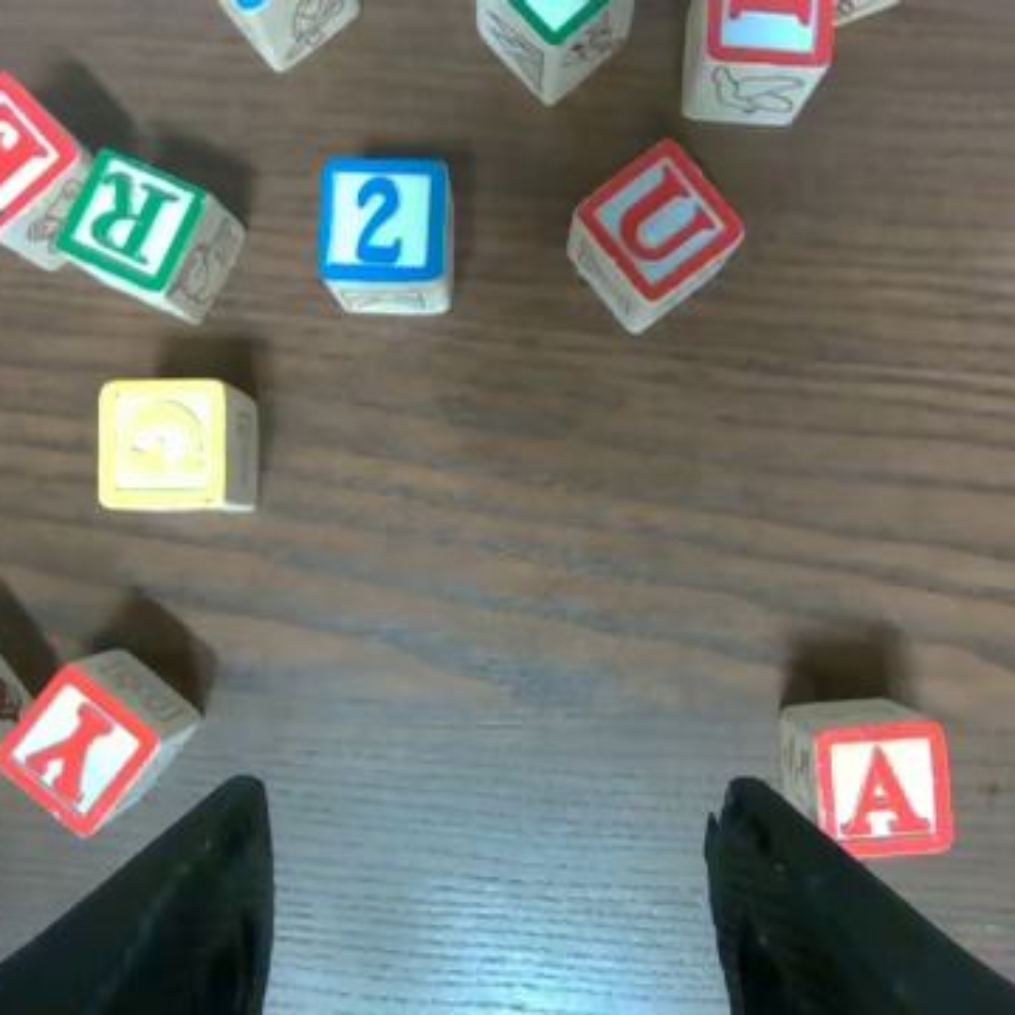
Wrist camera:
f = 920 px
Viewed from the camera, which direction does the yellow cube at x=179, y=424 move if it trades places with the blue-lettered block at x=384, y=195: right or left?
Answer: right
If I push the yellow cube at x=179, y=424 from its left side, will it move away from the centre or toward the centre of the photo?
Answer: toward the centre
